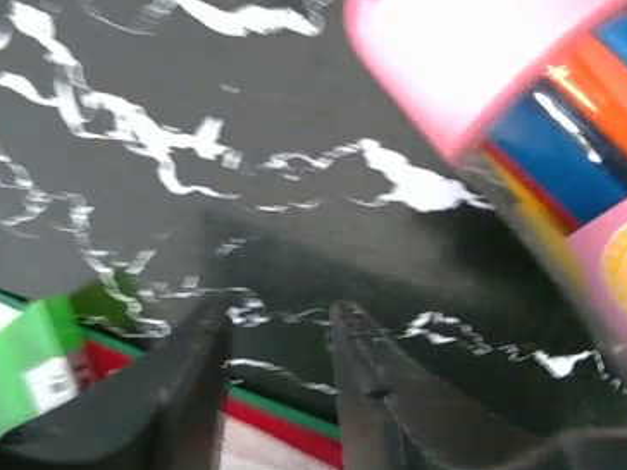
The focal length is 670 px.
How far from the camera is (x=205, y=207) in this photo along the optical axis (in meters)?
0.213

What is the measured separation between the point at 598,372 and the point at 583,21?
0.084m

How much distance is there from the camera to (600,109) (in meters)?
0.098

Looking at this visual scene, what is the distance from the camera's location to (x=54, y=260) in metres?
0.280

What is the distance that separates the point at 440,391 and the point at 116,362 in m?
0.195

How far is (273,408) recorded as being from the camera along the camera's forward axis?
0.216 metres

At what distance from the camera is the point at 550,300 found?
15.1 cm

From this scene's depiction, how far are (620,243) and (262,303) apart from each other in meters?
0.128

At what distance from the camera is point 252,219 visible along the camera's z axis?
7.91 inches

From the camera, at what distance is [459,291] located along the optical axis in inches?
6.50

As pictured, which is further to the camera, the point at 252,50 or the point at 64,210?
the point at 64,210

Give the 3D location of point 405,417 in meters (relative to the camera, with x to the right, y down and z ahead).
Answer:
(0.011, 0.022, 0.082)

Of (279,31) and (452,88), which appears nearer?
(452,88)

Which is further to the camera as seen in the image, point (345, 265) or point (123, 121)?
point (123, 121)

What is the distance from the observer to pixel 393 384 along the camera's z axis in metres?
0.095

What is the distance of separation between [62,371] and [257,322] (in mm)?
95

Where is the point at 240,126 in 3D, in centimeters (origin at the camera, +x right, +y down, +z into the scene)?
(-2.1, -3.1, 19.3)

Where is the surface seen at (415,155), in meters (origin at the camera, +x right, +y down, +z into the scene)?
(0.024, -0.019, 0.162)

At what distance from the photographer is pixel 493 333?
16.3cm

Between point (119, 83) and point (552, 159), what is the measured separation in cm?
15.9

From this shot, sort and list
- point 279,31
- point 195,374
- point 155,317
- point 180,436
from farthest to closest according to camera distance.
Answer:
1. point 155,317
2. point 279,31
3. point 195,374
4. point 180,436

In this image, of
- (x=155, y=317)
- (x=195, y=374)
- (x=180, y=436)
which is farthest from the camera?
(x=155, y=317)

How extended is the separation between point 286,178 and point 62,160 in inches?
4.38
